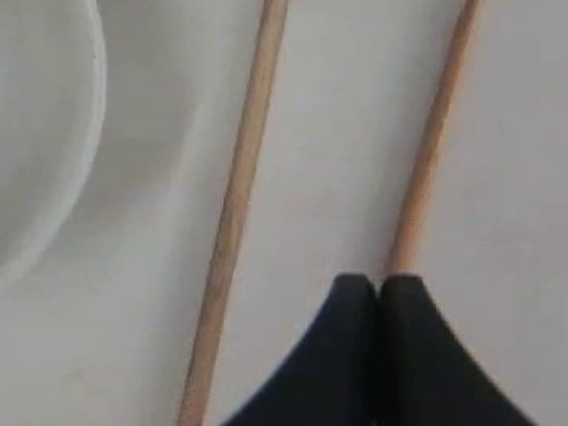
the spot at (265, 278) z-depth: 23.5 centimeters
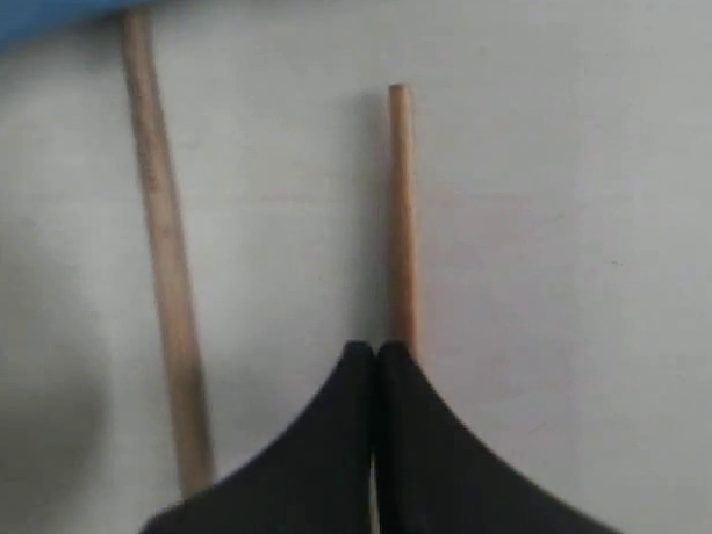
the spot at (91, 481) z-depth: 13.2 centimeters
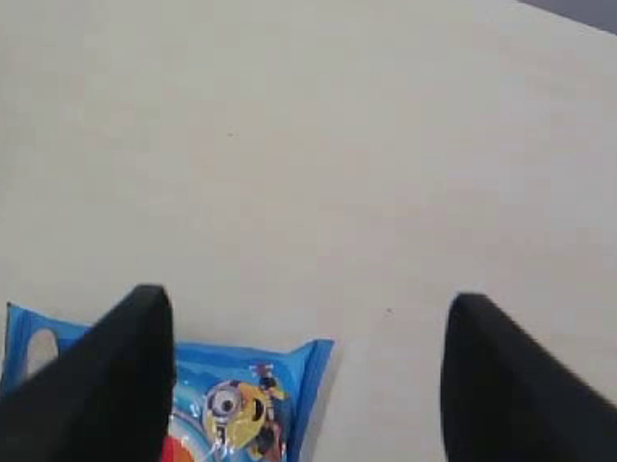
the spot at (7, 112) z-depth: 38.3 centimeters
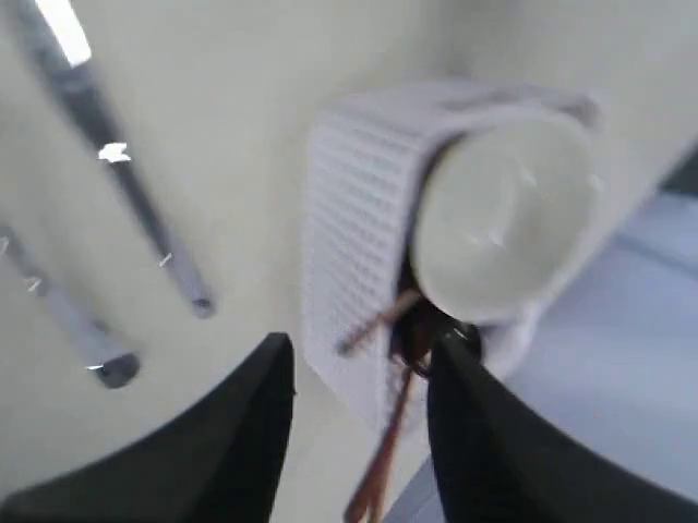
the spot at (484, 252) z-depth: 34.1 centimeters
